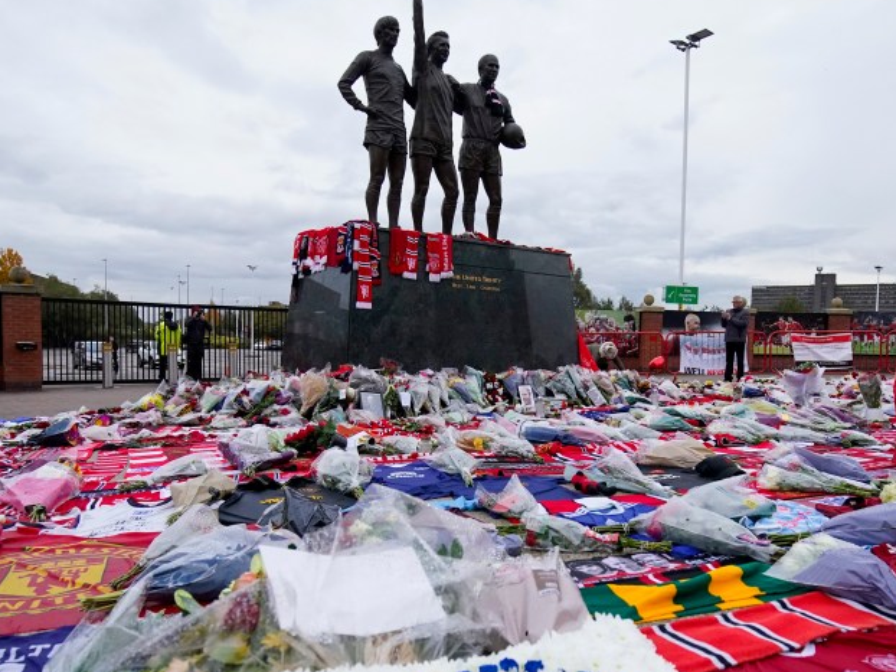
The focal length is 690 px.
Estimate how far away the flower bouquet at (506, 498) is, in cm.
393.0
